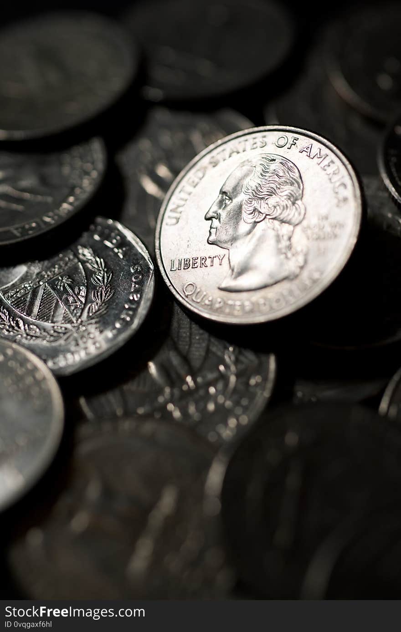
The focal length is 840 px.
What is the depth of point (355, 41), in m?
0.124
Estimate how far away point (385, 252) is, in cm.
9.7
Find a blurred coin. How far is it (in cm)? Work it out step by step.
Position in the image: (126, 521)
Opposite edges: (22, 588), (212, 455)
Apparent size = √((212 - 22)² + (588 - 455)²) = 232 px
Real size ≈ 2.3 cm
Depth = focal length × real size / apparent size = 840 × 2.3 / 232 = 8.3 cm
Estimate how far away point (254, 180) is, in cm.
9.6
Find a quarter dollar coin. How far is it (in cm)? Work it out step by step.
Position in the image: (259, 224)
Opposite edges: (174, 293), (345, 158)
Apparent size = √((345 - 174)² + (293 - 158)²) = 218 px
Real size ≈ 2.4 cm
Depth = focal length × real size / apparent size = 840 × 2.4 / 218 = 9.2 cm
